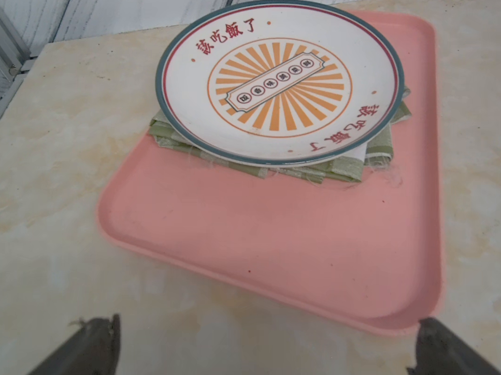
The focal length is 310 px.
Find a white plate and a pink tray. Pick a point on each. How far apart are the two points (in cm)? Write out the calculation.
White plate: pixel (280, 84), depth: about 26.9 cm
Pink tray: pixel (336, 247), depth: about 19.1 cm
Difference in the image plane: about 11.1 cm
Depth difference = 26.9 - 19.1 = 7.8 cm
Total distance = sqrt(difference in the image plane^2 + depth difference^2) = sqrt(11.1^2 + 7.8^2) = 13.6 cm
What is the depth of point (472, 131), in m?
0.242
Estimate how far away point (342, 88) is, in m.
0.261
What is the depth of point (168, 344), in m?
0.168
